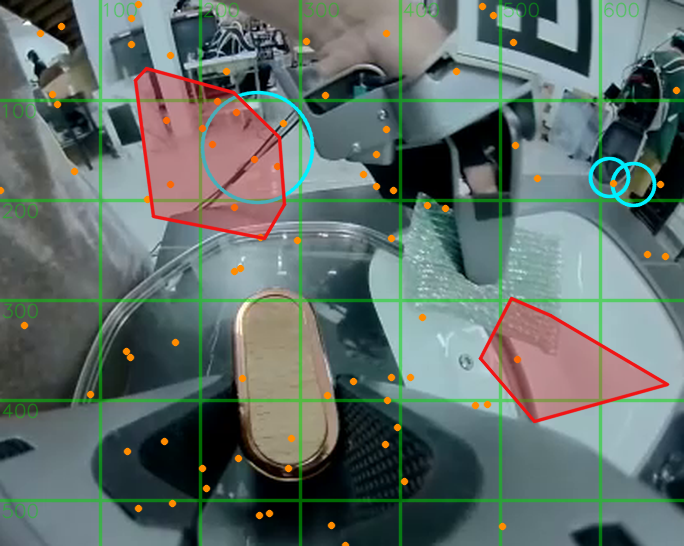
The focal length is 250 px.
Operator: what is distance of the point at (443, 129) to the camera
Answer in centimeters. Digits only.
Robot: 9.0
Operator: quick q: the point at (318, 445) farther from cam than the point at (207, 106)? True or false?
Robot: false
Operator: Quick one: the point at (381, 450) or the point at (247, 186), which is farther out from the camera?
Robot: point at (247, 186)
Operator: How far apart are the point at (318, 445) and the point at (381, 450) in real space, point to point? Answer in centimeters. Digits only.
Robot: 2.7
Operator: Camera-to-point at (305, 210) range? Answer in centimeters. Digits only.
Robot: 26.4
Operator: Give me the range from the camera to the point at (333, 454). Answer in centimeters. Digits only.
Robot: 9.2
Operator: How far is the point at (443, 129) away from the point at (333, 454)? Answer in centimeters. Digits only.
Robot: 13.7
